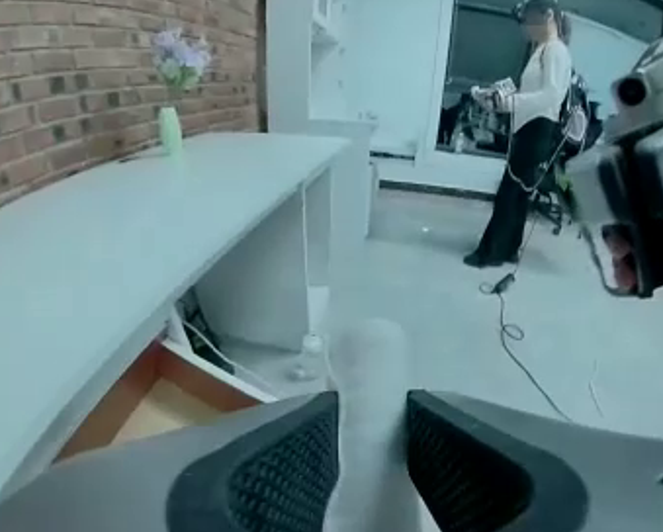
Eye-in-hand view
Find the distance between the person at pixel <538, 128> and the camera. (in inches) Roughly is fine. about 49in
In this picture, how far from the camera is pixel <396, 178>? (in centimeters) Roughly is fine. about 303cm
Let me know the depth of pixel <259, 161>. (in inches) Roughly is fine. about 28in
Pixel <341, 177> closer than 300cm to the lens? yes
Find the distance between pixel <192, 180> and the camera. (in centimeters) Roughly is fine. about 57cm
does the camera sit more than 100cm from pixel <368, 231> yes
